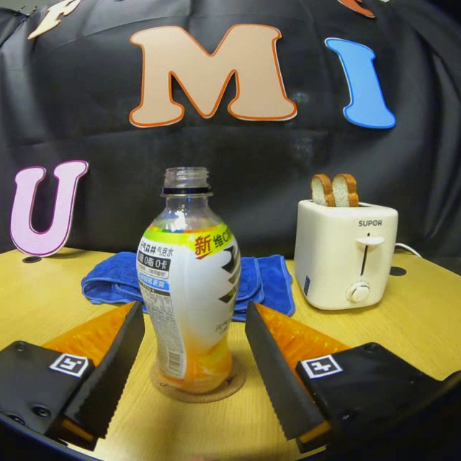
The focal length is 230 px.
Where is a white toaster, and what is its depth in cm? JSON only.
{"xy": [346, 235], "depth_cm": 24.4}
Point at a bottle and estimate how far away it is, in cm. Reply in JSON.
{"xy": [189, 265], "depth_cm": 10.6}
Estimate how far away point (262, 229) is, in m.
0.498
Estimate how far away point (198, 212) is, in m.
0.119
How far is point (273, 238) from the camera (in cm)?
49.8
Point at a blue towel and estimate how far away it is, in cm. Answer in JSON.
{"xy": [109, 283], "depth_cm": 32.9}
